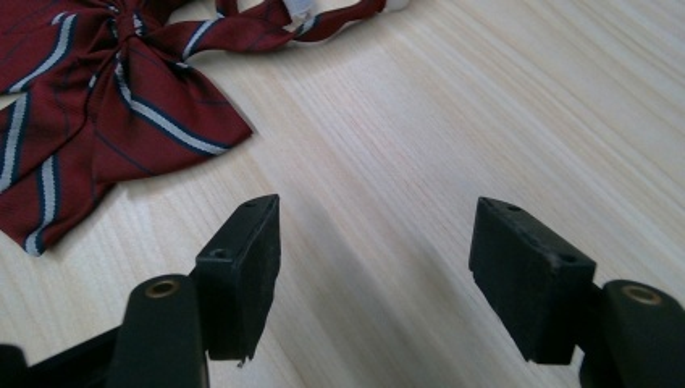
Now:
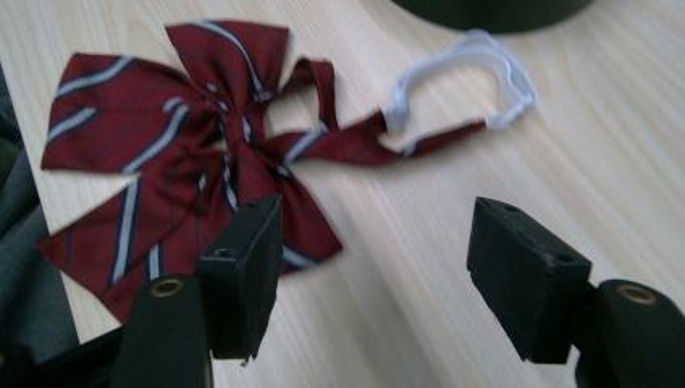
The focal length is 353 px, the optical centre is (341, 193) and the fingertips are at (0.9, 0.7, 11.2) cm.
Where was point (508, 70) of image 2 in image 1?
out of view
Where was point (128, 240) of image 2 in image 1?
[14, 153]
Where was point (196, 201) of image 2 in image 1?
[88, 102]
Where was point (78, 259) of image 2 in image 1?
out of view
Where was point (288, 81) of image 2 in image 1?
out of view
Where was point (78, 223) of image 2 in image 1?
out of view
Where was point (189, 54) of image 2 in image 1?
out of view
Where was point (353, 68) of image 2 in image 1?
out of view
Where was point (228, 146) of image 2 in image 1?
[120, 44]
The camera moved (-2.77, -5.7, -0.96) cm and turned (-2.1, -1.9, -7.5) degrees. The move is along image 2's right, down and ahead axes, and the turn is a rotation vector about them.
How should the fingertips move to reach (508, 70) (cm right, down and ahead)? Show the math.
In image 1: out of view, so can't triangulate
Depth ≈ 17.7 cm
Right of the camera = (x − centre x) × depth ÷ focal length = (508 − 341) × 17.7 ÷ 353 = 8.4 cm
Down from the camera = (y − centre y) × depth ÷ focal length = (70 − 193) × 17.7 ÷ 353 = -6.2 cm
From the fingertips = (right, down, depth) − fingertips = (8.4, -6.2, 17.7) − (0.9, 0.7, 11.2) = (7.5, -6.9, 6.5) cm
Is that point where the fingertips would close? no
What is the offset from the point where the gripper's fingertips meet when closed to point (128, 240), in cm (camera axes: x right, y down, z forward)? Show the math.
In image 1: (14, 153)
Lens distortion: small
Corrected for the turn = (14, 153) rotated by (2.1, 1.9, 7.5) degrees = (42, 100)
Parallax in y = 100 − 240 = -140 px
Pixels from centre = 100 − 193 = -93 px
Depth = (focal length × move down − pixels from centre × move ahead) ÷ parallax = (353 × (-5.7) − (-93) × (-0.96)) ÷ (-140) = (-2012.1 − 89.28) ÷ (-140) = -2101.38 ÷ (-140) = 15.0 cm
Right of the camera = (x − centre x) × depth ÷ focal length = (128 − 341) × 15.0 ÷ 353 = -9.1 cm
Down from the camera = (y − centre y) × depth ÷ focal length = (240 − 193) × 15.0 ÷ 353 = 2.0 cm
From the fingertips = (right, down, depth) − fingertips = (-9.1, 2.0, 15.0) − (0.9, 0.7, 11.2) = (-10.0, 1.3, 3.8) cm
Is that point where the fingertips would close? no
